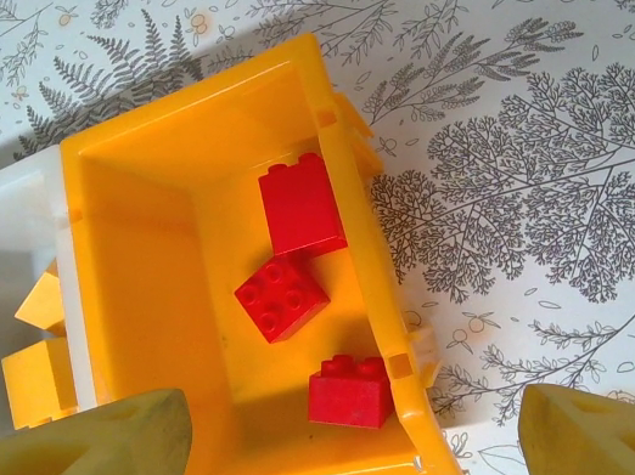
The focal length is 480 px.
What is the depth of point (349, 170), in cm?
16.3
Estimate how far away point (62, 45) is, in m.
0.315
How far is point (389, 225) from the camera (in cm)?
23.6
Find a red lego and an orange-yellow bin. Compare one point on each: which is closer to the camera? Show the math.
Red lego: pixel (349, 395), depth ≈ 19.7 cm
Orange-yellow bin: pixel (166, 201), depth ≈ 23.9 cm
Depths: 19.7 < 23.9
Closer to the camera: red lego
